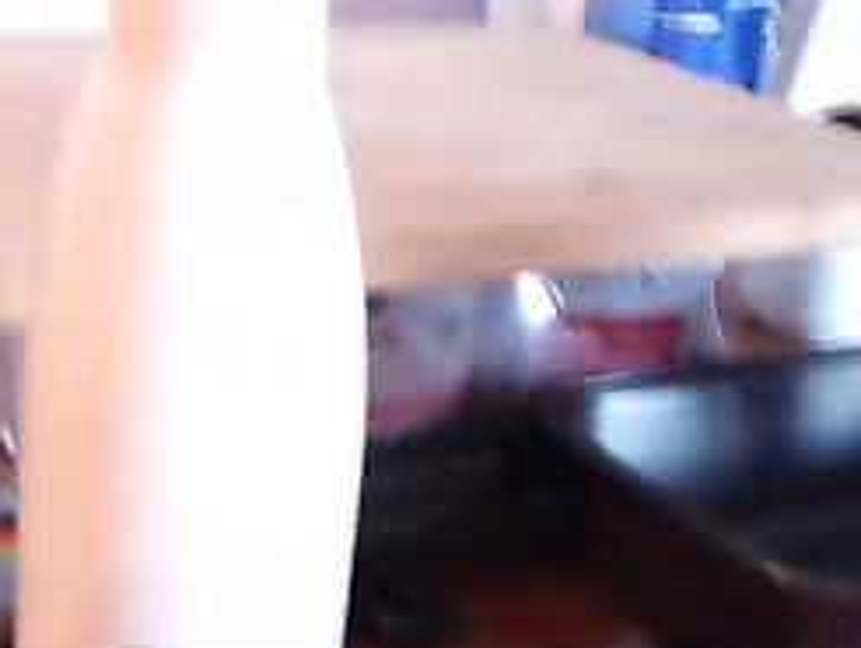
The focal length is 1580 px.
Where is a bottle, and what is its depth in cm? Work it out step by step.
Position in the image: (190, 415)
Edges: (26, 385), (362, 409)
Apparent span = √((362 − 26)² + (409 − 385)²) = 337 px
Real span ≈ 6.5 cm
Distance from the camera = focal length × real span / apparent span = 1580 × 6.5 / 337 = 30.5 cm
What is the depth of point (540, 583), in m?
0.55
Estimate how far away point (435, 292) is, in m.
0.51
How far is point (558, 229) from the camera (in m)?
0.48
